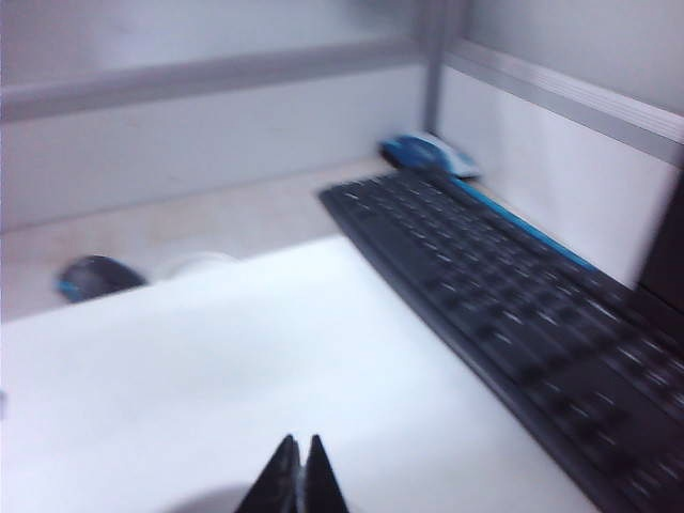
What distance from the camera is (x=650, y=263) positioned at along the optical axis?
23.2cm

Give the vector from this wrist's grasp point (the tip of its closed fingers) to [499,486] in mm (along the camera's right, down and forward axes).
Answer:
(88, 84, 159)

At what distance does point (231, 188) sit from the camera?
2.130ft

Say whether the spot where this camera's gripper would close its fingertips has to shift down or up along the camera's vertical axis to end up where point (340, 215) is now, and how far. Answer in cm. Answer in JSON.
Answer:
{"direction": "up", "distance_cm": 7.4}

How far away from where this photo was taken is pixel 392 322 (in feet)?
1.18

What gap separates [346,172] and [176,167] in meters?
0.22

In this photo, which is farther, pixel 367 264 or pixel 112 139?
pixel 112 139

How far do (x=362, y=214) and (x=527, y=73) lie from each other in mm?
252

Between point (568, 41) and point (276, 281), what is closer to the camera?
point (276, 281)

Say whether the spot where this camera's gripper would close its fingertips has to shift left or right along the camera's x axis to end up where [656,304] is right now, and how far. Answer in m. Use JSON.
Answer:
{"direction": "right", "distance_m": 0.156}

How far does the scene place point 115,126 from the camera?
1.826 ft

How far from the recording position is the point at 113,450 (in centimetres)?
27.8

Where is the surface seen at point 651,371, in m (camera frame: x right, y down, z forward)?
(0.175, 0.067, 0.282)

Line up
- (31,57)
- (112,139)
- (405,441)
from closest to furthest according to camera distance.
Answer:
(405,441), (31,57), (112,139)

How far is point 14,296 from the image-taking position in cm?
47.5

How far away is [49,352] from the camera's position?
0.34 meters

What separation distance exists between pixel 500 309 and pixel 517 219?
12.8 cm

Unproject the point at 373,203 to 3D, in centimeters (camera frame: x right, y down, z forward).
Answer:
(2.4, -4.9, 46.0)

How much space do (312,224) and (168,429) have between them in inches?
12.62

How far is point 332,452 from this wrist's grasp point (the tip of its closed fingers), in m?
0.19

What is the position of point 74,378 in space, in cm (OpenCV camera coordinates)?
(-18.1, 8.2, 32.3)

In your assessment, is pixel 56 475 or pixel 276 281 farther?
pixel 276 281

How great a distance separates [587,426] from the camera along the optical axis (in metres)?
0.25

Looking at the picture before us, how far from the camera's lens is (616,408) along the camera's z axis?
0.859 feet

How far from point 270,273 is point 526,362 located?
217 millimetres

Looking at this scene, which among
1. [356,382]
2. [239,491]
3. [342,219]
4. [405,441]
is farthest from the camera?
[342,219]

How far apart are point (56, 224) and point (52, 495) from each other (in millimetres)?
412
